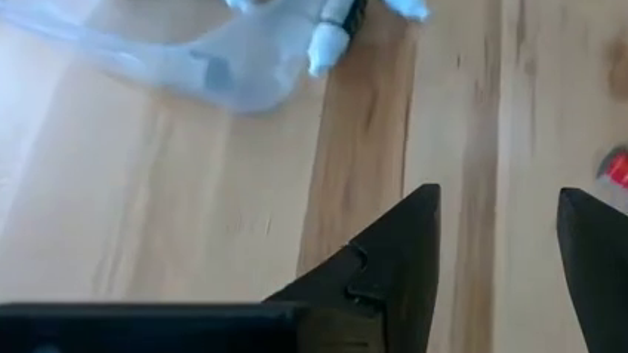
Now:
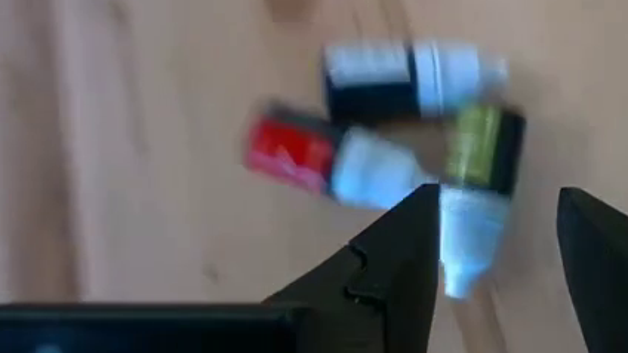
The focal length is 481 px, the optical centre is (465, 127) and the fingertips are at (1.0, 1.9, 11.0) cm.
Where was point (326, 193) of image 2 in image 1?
out of view
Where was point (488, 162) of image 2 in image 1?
out of view
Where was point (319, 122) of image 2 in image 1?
out of view
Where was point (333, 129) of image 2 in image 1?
out of view
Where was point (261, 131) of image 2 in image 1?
[614, 162]
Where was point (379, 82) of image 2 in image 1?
out of view
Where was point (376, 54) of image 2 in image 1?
out of view
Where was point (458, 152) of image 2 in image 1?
out of view
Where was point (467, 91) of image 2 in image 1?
out of view
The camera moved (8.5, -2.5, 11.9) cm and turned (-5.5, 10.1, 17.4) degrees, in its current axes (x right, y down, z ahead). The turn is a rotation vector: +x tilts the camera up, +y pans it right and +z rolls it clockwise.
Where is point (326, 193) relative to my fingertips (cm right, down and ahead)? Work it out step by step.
Same point in image 1: out of view, so can't triangulate
Depth by eye ≈ 13.0 cm
Right of the camera = (x - centre x) × depth / focal length = (326 - 465) × 13.0 / 481 = -3.8 cm
Down from the camera = (y - centre y) × depth / focal length = (193 - 127) × 13.0 / 481 = 1.8 cm
From the fingertips = (right, down, depth) - fingertips = (-3.8, 1.8, 13.0) - (1.0, 1.9, 11.0) = (-4.8, -0.1, 2.0) cm
Between the fingers? no
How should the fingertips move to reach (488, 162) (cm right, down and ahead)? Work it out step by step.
Same point in image 1: out of view, so can't triangulate
Depth by eye ≈ 12.9 cm
Right of the camera = (x - centre x) × depth / focal length = (488 - 465) × 12.9 / 481 = 0.6 cm
Down from the camera = (y - centre y) × depth / focal length = (162 - 127) × 12.9 / 481 = 0.9 cm
From the fingertips = (right, down, depth) - fingertips = (0.6, 0.9, 12.9) - (1.0, 1.9, 11.0) = (-0.4, -1.0, 1.9) cm
Between the fingers? no
